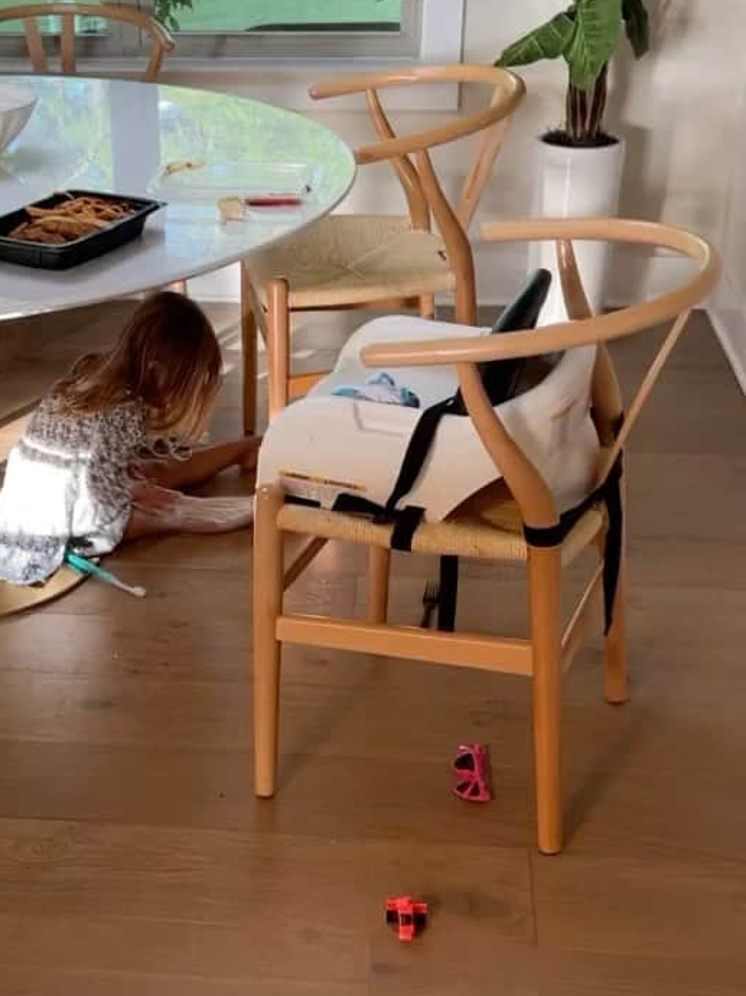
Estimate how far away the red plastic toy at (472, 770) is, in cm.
215.8
